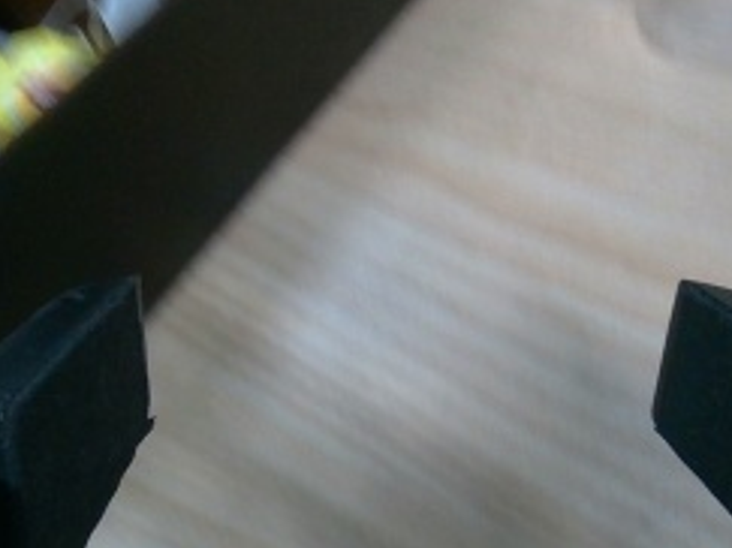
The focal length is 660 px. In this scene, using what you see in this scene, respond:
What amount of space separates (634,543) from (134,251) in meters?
0.113

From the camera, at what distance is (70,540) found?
67 millimetres

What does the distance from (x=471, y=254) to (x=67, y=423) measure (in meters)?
0.108

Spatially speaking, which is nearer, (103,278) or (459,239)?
(103,278)

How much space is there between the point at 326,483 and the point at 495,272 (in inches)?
2.43

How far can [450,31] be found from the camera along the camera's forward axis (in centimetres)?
19.9

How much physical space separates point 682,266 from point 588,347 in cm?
3.1

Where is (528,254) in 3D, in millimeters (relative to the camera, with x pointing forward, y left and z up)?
(156, -38, 5)

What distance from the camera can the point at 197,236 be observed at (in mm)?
153

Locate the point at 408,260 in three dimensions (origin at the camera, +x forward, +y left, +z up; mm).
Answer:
(157, -10, 3)

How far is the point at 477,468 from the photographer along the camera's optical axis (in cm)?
13.0

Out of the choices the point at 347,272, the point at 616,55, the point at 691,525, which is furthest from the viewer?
the point at 616,55

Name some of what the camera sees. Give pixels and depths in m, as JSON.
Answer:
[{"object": "tray wall", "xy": [122, 182], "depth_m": 0.122}, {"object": "cup", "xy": [724, 1], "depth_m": 0.199}]

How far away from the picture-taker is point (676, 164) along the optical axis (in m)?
0.168

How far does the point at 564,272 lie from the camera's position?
15.3 centimetres

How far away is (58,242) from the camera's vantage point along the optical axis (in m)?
0.113

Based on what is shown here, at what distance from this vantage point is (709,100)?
0.587 feet

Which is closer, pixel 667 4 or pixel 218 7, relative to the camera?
pixel 218 7
